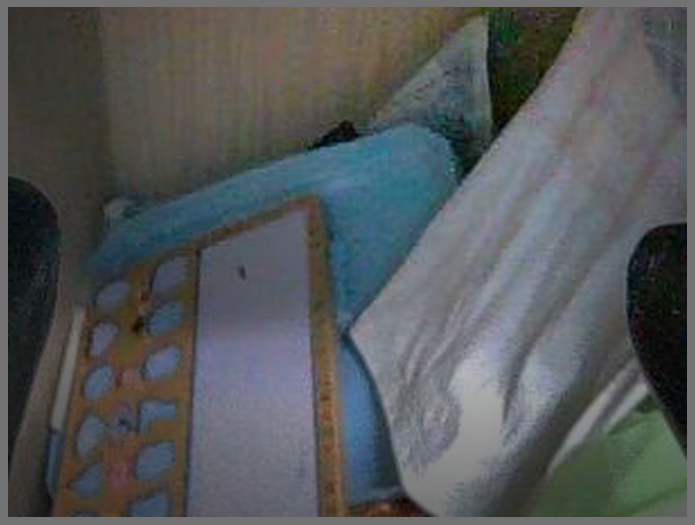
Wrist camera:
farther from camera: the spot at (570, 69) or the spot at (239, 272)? spot at (239, 272)
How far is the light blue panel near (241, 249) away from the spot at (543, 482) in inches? 10.8
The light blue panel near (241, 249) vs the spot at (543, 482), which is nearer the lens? spot at (543, 482)
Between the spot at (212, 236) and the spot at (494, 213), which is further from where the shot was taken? spot at (212, 236)
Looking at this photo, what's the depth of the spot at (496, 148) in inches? 20.7
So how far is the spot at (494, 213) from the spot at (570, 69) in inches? 3.5
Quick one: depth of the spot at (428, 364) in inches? 20.6
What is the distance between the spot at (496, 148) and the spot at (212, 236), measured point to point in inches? 8.9
